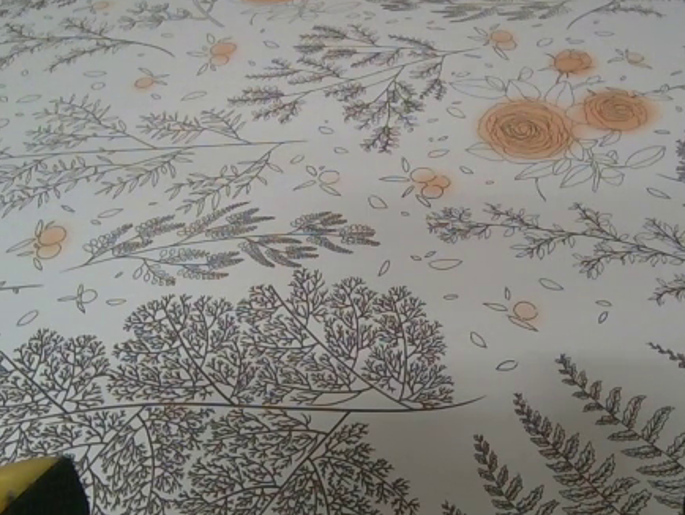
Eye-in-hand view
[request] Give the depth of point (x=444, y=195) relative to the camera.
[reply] Depth: 235 millimetres.
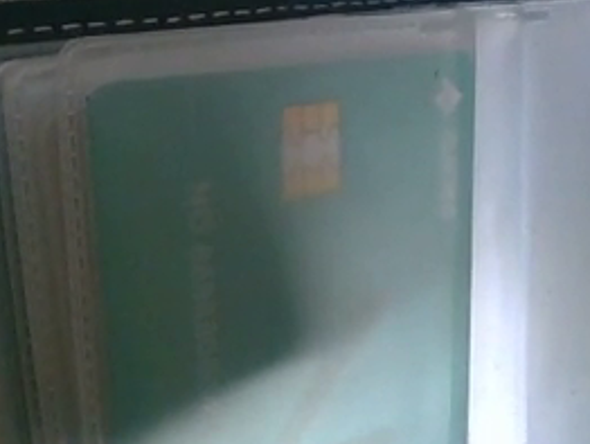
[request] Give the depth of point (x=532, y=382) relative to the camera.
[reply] Depth: 136 millimetres.
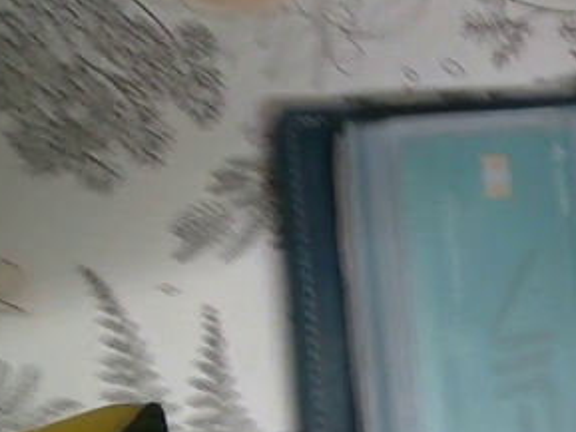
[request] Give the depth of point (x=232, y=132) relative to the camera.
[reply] Depth: 177 millimetres.
